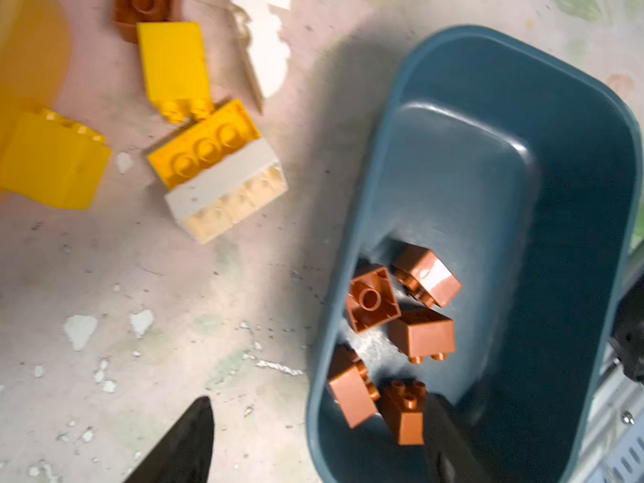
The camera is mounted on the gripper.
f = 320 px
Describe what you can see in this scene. A dark teal container holding several small orange-brown toy bricks sits on a pale, worn and speckled surface. To its left are yellow and white toy bricks, along with a brown brick and a rounded yellow-orange object at the edge. Two dark gripper fingertips show at the bottom.
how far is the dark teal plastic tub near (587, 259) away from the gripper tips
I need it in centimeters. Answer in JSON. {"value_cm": 20.0}
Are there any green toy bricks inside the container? No, the bricks inside the container are all orange-brown.
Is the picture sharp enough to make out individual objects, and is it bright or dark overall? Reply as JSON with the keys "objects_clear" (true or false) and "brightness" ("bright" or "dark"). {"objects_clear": true, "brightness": "bright"}
